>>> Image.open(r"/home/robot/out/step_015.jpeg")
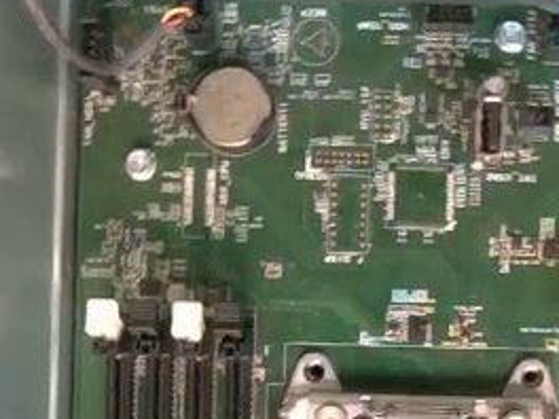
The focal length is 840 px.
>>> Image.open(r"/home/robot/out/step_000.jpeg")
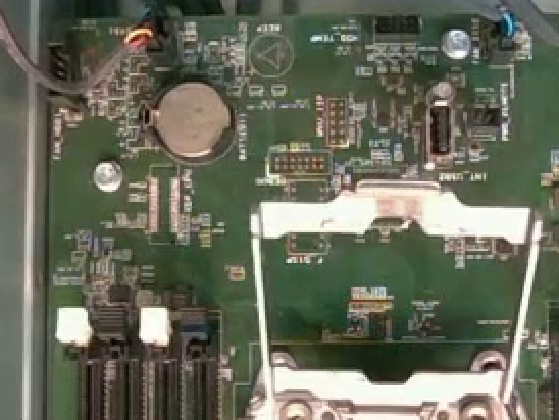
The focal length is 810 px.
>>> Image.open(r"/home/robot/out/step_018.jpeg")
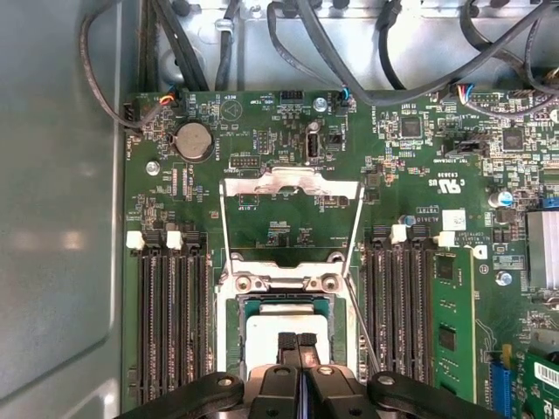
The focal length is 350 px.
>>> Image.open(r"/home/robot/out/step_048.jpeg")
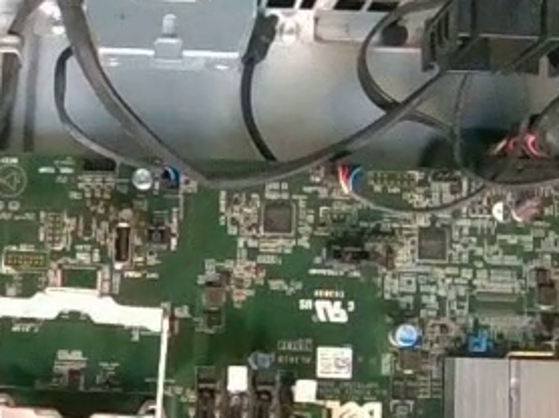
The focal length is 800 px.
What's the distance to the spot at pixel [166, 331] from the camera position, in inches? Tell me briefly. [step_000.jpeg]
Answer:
8.0in or so.
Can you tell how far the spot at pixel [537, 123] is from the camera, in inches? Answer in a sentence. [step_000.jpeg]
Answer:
The depth is 8.5in.
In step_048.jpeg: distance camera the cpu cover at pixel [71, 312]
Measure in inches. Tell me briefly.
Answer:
11.3in, roughly.
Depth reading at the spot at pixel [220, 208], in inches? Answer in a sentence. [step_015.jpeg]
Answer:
That's 8.8in.
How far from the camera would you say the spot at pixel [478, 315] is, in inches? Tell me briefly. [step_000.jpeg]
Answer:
Roughly 8.3in.
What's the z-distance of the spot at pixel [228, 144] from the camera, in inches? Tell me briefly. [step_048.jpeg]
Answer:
Maybe 12.6in.
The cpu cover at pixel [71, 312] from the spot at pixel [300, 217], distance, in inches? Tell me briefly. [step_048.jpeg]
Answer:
~3.7in
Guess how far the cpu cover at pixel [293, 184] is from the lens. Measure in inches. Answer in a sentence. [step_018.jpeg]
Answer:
That's 7.1in.
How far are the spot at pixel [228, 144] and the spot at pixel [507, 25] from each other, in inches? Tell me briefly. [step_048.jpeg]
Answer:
~4.5in
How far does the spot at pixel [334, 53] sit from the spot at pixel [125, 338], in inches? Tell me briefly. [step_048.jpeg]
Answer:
Best guess: 5.6in.
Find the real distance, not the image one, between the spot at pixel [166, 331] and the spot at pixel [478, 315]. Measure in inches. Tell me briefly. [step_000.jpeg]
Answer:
About 3.2in apart.
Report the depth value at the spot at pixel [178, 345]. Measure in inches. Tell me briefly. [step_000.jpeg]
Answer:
Depth: 8.4in.
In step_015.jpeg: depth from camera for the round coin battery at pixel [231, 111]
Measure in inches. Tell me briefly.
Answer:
Estimated at 8.7in.
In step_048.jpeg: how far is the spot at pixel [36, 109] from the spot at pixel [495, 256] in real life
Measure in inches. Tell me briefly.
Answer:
About 7.3in apart.
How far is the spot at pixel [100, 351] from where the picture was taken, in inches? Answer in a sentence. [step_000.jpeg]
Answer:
It's about 8.3in away.
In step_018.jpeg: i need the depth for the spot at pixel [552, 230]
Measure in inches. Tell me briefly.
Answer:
Roughly 7.1in.
